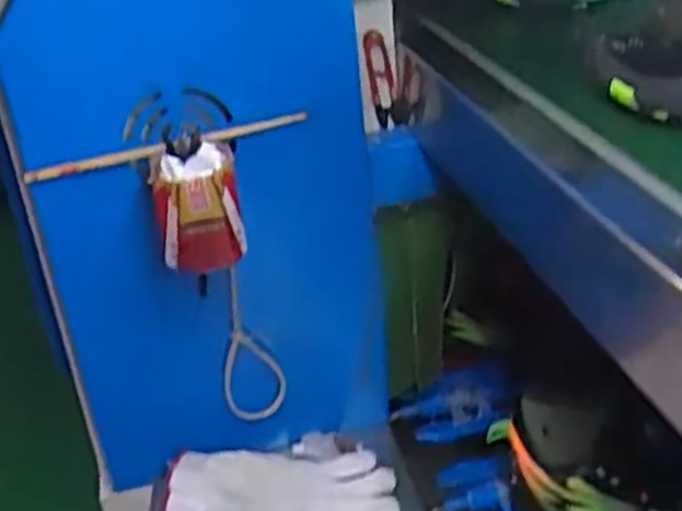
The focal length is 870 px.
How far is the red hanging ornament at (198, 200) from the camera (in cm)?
68.9
